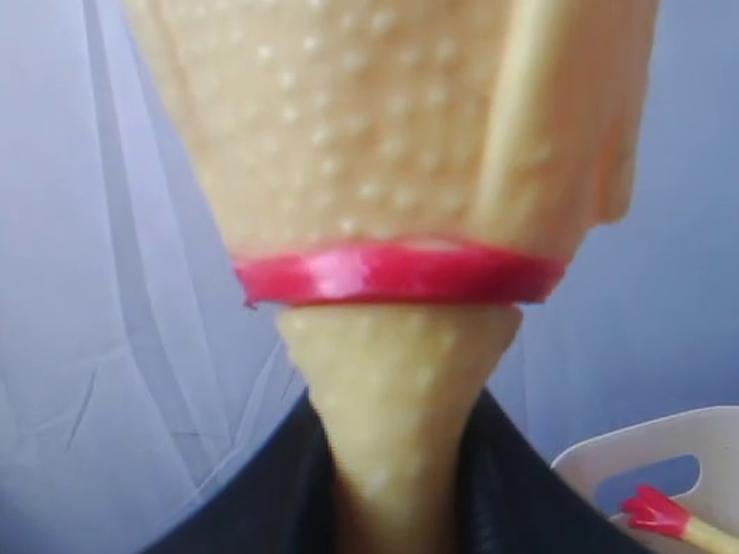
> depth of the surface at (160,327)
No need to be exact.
0.53 m
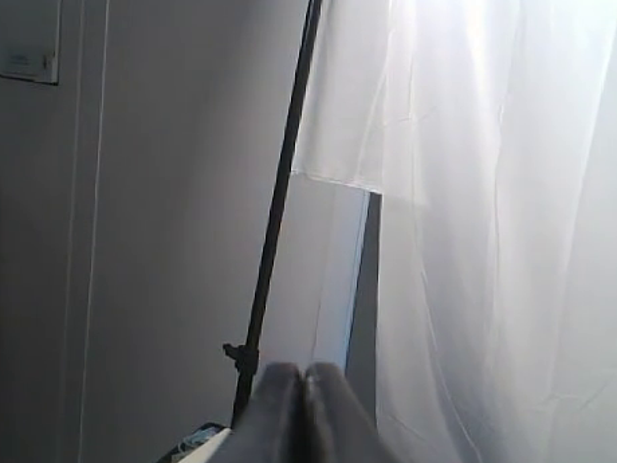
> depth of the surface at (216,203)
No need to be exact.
1.26 m
